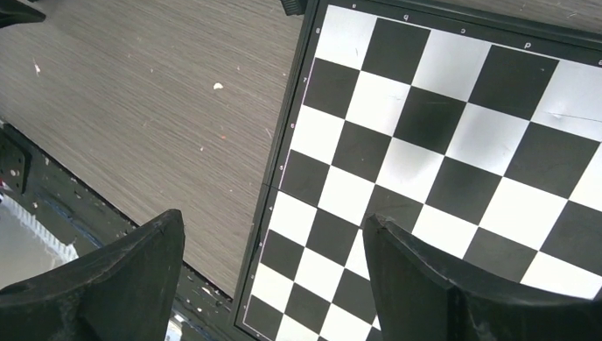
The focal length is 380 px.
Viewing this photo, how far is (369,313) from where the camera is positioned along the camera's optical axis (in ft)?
0.97

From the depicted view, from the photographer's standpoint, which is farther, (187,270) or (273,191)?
(187,270)

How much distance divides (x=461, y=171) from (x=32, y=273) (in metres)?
0.61

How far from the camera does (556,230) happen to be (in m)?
0.23

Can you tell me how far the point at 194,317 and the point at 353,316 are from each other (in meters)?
0.20

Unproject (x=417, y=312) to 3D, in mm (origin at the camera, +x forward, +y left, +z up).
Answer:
(94, -29, -35)

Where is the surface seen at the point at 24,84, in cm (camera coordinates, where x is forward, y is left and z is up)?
(46.9, 36.0, 11.2)

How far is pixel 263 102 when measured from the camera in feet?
1.06

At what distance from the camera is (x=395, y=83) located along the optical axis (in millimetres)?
254

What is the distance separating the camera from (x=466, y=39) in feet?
0.76

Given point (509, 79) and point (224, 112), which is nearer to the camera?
point (509, 79)

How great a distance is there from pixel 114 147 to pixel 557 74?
1.339ft

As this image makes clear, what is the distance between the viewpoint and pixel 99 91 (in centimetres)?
41.0

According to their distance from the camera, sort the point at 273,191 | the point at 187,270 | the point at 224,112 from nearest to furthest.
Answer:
the point at 273,191 < the point at 224,112 < the point at 187,270

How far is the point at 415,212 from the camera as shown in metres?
0.27

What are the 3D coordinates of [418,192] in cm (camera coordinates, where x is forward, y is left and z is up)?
(26.2, -8.0, -1.5)

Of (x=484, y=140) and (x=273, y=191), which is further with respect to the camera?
(x=273, y=191)

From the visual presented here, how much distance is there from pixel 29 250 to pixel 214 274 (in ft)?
1.16

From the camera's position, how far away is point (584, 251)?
0.23 metres

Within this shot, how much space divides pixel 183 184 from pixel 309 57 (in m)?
0.19

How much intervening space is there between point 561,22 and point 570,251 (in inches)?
5.28

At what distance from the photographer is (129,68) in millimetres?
384

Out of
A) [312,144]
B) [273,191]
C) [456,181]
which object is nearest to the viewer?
[456,181]
